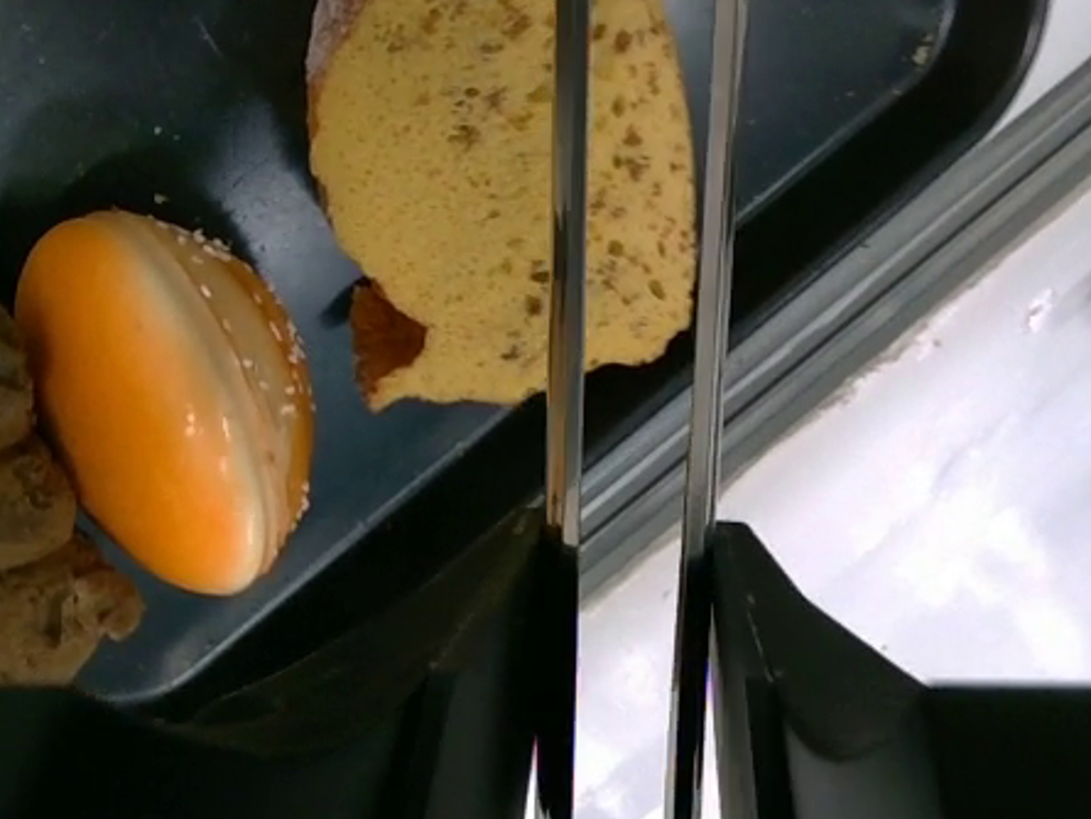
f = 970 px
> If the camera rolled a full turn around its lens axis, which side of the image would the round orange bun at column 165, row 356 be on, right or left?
left
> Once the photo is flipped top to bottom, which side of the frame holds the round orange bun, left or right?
left
